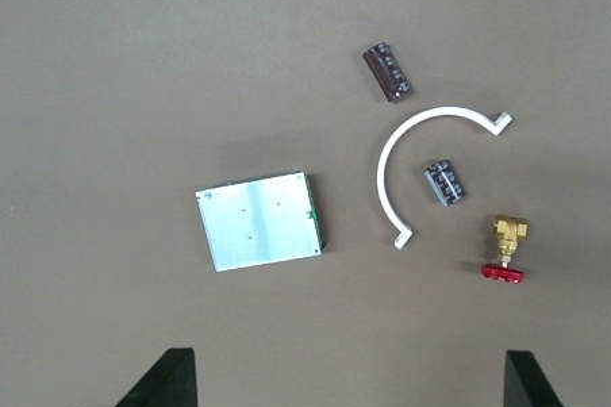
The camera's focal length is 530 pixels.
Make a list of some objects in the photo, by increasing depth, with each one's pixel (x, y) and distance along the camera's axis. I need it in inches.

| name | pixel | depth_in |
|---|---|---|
| white curved plastic part | [495, 127] | 23.0 |
| brass valve | [510, 231] | 23.7 |
| silver metal box | [268, 219] | 23.8 |

